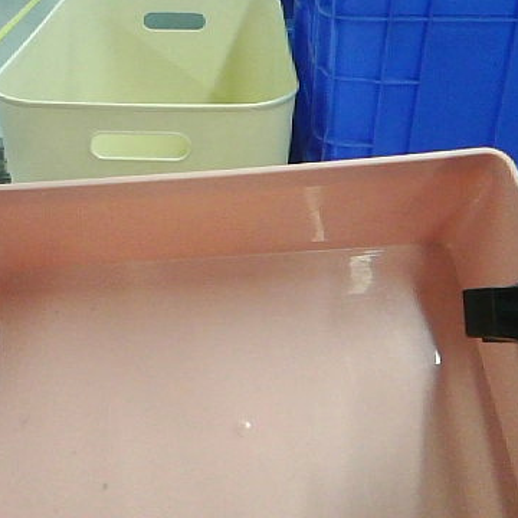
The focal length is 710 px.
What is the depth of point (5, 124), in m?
0.56
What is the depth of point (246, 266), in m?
0.47
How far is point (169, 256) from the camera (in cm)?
47.5
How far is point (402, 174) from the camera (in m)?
0.41
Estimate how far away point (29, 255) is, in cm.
45.8
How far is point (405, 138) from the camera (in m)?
0.57
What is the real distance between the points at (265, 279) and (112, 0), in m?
0.51
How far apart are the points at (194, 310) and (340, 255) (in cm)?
10.4
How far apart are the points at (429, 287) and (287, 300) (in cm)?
9.4
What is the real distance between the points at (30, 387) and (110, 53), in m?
0.53
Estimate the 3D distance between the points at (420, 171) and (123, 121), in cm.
23.5
